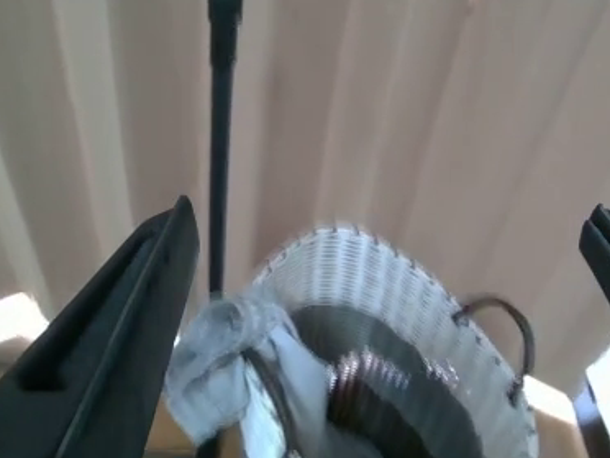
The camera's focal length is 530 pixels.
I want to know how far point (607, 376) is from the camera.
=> 41.6 in
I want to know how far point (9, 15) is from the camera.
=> 26.8 in
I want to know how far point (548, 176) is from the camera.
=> 35.1 in
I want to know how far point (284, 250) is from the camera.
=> 32.4 in
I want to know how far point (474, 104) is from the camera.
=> 31.2 in
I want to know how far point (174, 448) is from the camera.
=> 36.2 in
